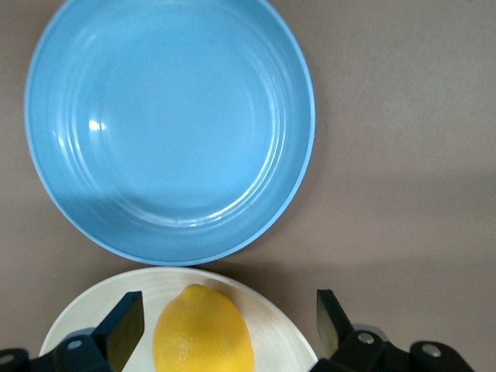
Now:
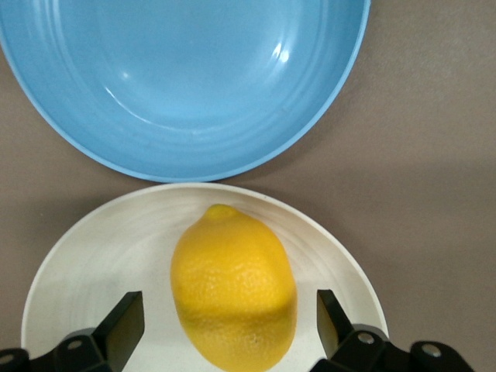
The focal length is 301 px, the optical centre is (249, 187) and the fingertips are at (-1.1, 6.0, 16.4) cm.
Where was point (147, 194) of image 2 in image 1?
[137, 273]
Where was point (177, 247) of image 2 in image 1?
[158, 321]
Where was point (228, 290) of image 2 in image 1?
[194, 363]
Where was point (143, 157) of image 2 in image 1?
[137, 239]
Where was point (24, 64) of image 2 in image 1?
[47, 169]
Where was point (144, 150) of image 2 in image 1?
[138, 232]
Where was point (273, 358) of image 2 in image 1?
out of view
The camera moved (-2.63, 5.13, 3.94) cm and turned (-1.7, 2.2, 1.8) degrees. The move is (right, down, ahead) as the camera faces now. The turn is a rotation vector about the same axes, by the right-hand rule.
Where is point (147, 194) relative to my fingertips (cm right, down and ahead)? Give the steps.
Match in image 1: (137, 273)
Lens distortion: small
With the camera's turn undone = (137, 273) rotated by (1.7, -2.2, -1.8) degrees = (127, 268)
Parallax in y = 268 - 194 = 74 px
Pixels from centre = 268 - 187 = 81 px
Depth = (focal length × move down - pixels from centre × move ahead) / parallax = (301 × 5.13 - 81 × 3.94) / 74 = (1544.13 - 319.14) / 74 = 1224.99 / 74 = 16.6 cm
Right of the camera = (x - centre x) × depth / focal length = (147 - 249) × 16.6 / 301 = -5.6 cm
Down from the camera = (y - centre y) × depth / focal length = (194 - 187) × 16.6 / 301 = 0.4 cm
From the fingertips = (right, down, depth) - fingertips = (-5.6, 0.4, 16.6) - (-1.1, 6.0, 16.4) = (-4.5, -5.6, 0.2) cm
Would the fingertips close on that exact spot? no
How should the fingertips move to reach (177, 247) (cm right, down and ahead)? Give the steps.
Match in image 1: (158, 321)
Lens distortion: small
With the camera's turn undone = (158, 321) rotated by (1.7, -2.2, -1.8) degrees = (151, 315)
Parallax in y = 315 - 247 = 68 px
Pixels from centre = 315 - 187 = 128 px
Depth = (focal length × move down - pixels from centre × move ahead) / parallax = (301 × 5.13 - 128 × 3.94) / 68 = (1544.13 - 504.32) / 68 = 1039.81 / 68 = 15.3 cm
Right of the camera = (x - centre x) × depth / focal length = (177 - 249) × 15.3 / 301 = -3.7 cm
Down from the camera = (y - centre y) × depth / focal length = (247 - 187) × 15.3 / 301 = 3.0 cm
From the fingertips = (right, down, depth) - fingertips = (-3.7, 3.0, 15.3) - (-1.1, 6.0, 16.4) = (-2.6, -3.0, -1.1) cm
Would the fingertips close on that exact spot? no
